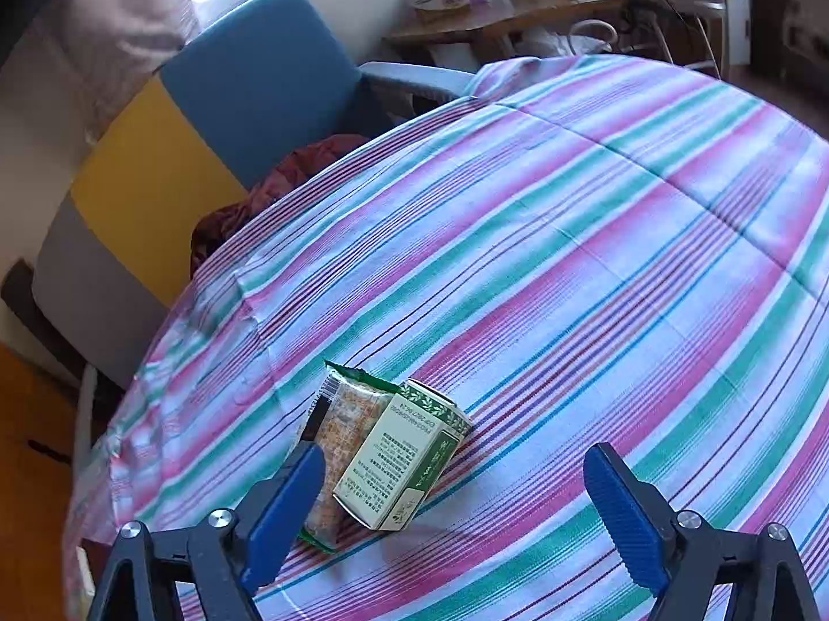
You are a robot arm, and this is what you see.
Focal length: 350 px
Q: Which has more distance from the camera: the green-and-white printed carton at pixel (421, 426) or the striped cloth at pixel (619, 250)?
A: The striped cloth lies farther out.
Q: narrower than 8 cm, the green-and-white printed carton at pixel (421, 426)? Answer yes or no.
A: Yes
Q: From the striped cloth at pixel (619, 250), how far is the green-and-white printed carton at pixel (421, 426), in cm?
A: Somewhere around 15.5 cm.
